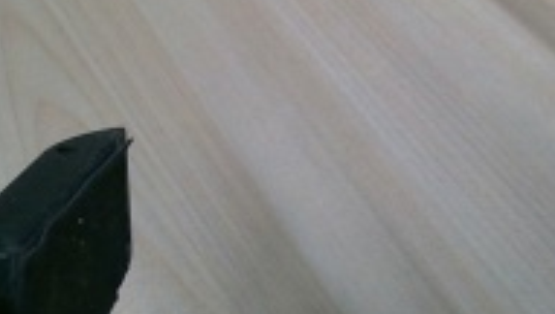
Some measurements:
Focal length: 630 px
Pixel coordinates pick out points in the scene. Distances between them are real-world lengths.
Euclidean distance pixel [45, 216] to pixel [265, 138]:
9.8 centimeters
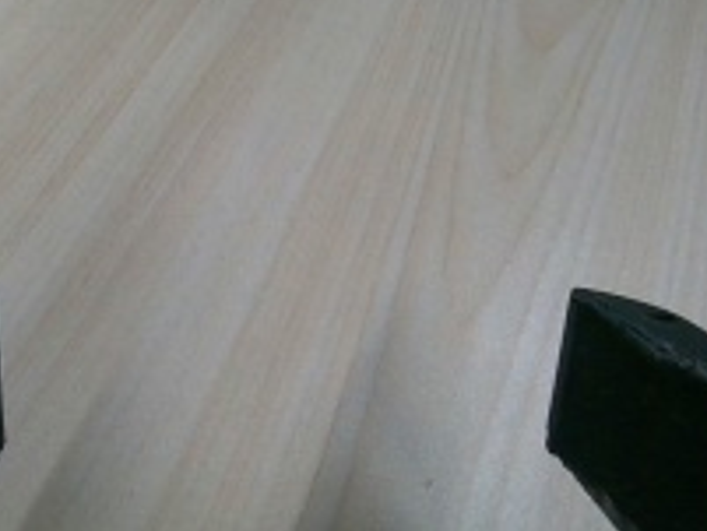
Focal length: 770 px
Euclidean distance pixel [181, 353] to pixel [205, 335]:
0.6 centimeters
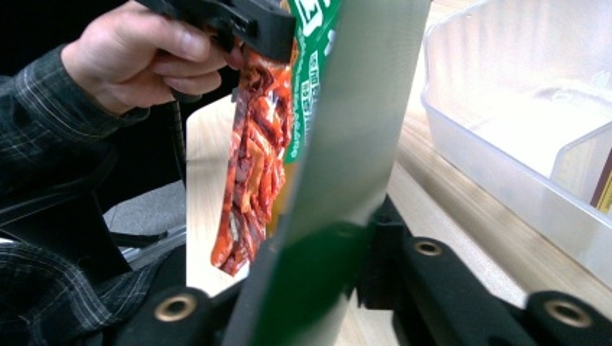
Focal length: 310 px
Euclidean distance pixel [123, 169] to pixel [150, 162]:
10.4 centimeters
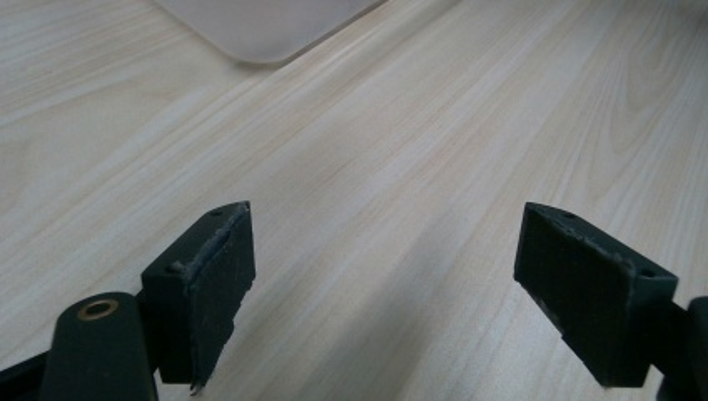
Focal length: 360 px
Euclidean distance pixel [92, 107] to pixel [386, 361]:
14.8 centimeters
